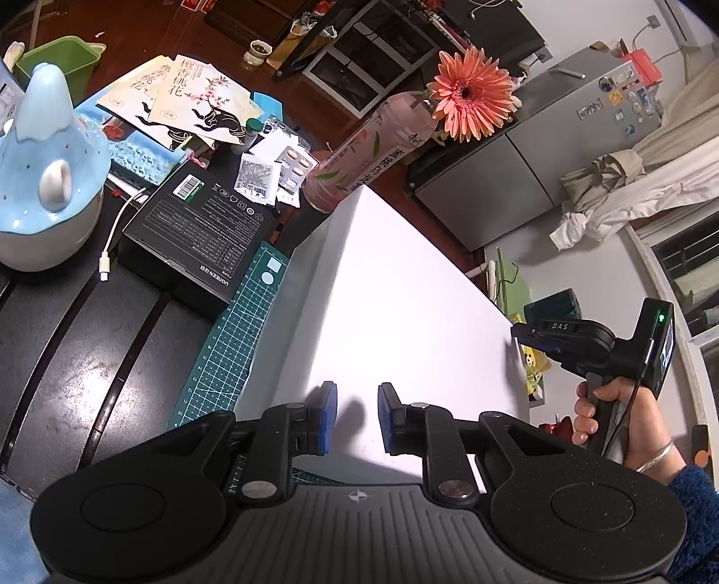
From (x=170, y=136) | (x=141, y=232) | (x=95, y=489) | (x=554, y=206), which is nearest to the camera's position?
(x=95, y=489)

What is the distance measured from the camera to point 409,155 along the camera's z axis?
1.72 metres

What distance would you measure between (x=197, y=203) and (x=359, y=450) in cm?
21.7

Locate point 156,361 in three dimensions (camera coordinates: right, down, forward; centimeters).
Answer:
(-15.1, 3.5, 21.5)

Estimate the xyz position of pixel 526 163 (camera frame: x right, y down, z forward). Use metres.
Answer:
(0.806, -0.725, 1.342)

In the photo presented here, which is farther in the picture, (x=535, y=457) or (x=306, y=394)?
(x=306, y=394)

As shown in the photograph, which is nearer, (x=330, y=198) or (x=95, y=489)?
(x=95, y=489)

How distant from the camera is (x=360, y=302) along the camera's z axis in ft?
0.70

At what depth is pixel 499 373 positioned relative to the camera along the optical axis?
0.31 m

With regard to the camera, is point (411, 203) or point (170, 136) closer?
point (170, 136)

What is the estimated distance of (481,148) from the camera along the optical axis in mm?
1365

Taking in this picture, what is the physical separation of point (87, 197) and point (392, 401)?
0.21 meters

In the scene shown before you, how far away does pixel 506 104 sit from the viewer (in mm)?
259

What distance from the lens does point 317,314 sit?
197 mm

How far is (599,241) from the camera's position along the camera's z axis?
1.22m

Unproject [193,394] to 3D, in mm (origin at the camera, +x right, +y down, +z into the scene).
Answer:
(-124, 60, 225)

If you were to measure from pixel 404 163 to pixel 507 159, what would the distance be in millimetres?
610

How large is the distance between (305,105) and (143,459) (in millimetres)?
1728

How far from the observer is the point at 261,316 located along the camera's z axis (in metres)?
0.29

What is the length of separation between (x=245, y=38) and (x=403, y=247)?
174.5 centimetres

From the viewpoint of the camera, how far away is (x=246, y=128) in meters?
0.31

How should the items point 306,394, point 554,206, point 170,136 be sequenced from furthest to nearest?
point 554,206
point 170,136
point 306,394

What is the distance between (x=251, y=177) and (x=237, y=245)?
129 mm
